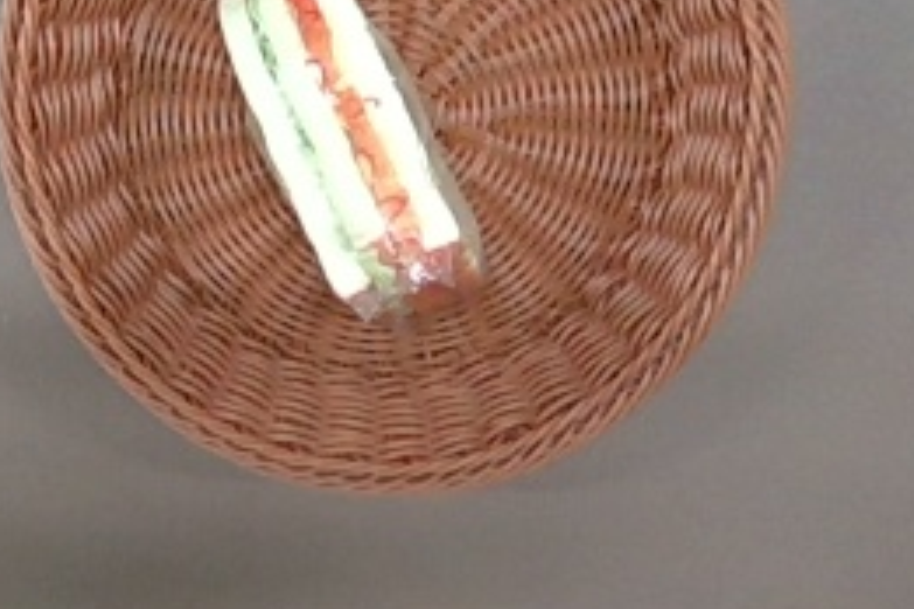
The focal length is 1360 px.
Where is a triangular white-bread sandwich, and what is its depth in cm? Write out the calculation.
Pixel: (362, 173)
Endpoints: (274, 161), (411, 98)
Apparent size = sqrt((411 - 274)^2 + (161 - 98)^2) = 151 px
Real size: about 5.2 cm
Depth = focal length * real size / apparent size = 1360 * 5.2 / 151 = 46.8 cm
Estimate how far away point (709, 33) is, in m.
0.508
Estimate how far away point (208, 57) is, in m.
0.536
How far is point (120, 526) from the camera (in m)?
0.618
